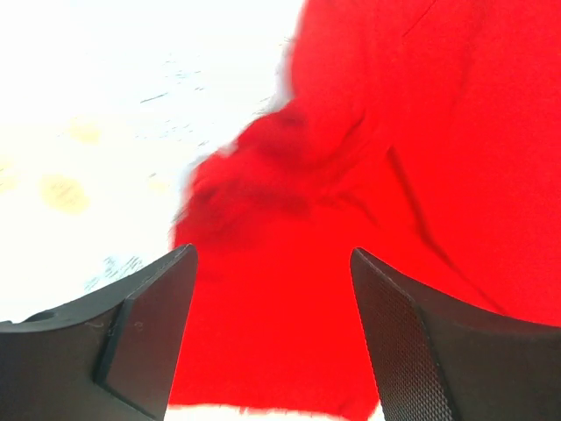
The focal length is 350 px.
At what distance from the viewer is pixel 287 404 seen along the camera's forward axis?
0.838ft

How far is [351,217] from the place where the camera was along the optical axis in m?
0.214

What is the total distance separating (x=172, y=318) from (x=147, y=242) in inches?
3.73

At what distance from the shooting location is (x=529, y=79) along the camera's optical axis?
200 mm

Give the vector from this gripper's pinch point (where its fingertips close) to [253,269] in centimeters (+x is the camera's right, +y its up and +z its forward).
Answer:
(-1.1, -1.8, 7.2)

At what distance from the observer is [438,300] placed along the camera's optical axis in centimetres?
8.8

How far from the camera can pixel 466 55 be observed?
0.192 metres

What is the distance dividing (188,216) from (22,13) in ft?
0.414

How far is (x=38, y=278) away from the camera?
0.672ft

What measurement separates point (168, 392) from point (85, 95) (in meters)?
0.149

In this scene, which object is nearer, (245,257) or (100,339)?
(100,339)

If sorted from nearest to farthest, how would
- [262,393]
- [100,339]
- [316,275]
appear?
[100,339], [316,275], [262,393]

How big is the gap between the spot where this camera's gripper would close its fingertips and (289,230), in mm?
65

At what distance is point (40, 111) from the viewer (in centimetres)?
17.6

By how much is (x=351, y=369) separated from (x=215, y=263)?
0.131m

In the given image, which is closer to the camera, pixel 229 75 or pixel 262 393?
pixel 229 75

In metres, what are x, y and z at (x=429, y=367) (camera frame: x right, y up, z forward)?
(0.034, -0.034, 0.075)

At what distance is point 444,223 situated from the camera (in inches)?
8.80

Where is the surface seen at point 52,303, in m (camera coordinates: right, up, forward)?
(-0.137, -0.056, 0.211)

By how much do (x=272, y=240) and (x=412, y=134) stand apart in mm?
105

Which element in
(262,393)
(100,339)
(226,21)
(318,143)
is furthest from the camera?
(262,393)

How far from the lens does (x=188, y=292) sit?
0.476 feet

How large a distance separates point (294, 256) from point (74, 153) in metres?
0.141

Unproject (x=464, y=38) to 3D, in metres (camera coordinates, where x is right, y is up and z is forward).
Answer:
(0.106, 0.098, 0.189)

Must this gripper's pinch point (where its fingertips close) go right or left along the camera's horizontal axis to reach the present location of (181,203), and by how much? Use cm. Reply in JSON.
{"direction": "left", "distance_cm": 5.2}

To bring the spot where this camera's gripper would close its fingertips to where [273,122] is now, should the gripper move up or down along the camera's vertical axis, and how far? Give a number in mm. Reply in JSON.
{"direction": "up", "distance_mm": 69}

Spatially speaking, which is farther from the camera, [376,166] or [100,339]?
[376,166]
